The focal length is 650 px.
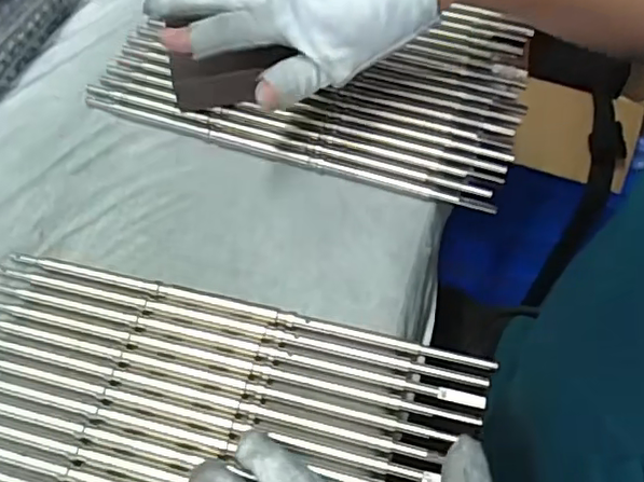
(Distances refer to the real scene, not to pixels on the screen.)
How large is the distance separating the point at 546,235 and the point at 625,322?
22.63 inches

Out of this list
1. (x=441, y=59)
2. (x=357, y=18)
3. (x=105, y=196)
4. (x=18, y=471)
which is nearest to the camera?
(x=18, y=471)

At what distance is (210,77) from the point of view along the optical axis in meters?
0.387

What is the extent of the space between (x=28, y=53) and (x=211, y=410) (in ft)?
0.963

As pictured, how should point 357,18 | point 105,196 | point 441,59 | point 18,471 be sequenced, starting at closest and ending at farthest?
1. point 18,471
2. point 357,18
3. point 105,196
4. point 441,59

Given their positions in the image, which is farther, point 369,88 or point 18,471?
point 369,88

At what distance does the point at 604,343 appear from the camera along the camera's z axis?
26.4 centimetres

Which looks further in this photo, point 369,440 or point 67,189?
point 67,189

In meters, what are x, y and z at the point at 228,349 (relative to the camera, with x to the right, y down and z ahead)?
(-0.047, 0.054, 0.322)

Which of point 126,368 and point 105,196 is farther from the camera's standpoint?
point 105,196

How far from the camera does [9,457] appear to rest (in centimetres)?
29.6

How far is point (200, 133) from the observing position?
40.5 centimetres

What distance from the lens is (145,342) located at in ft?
1.071

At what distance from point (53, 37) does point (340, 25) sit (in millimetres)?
231

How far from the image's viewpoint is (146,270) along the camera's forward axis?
1.152ft

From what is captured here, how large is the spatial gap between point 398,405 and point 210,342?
98mm

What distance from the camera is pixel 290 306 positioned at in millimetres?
339

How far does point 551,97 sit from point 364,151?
362 mm

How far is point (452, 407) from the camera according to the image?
1.003 ft

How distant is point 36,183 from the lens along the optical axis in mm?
383

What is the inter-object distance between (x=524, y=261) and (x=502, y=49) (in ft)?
1.554

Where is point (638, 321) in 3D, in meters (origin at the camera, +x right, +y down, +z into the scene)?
(0.121, 0.031, 0.251)

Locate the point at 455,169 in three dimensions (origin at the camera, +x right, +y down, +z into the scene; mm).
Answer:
(78, -41, 382)
